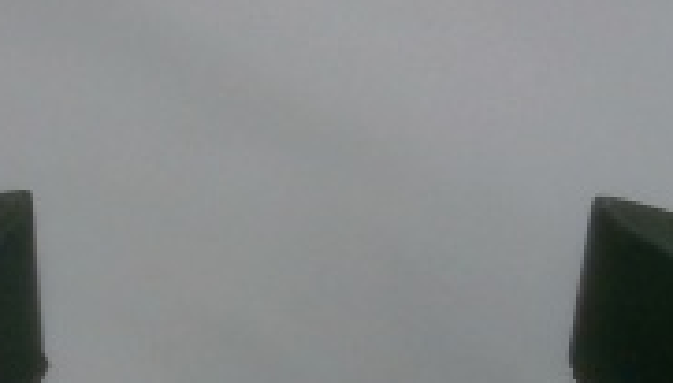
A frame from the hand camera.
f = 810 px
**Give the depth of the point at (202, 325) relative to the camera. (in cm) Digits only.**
22.7

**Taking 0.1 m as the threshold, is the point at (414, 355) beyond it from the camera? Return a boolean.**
True

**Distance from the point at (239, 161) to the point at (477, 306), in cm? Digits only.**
9.0

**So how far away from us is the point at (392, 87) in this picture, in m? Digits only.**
0.308

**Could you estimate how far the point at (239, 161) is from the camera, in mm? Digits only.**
272

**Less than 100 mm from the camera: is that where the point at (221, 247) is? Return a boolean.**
False

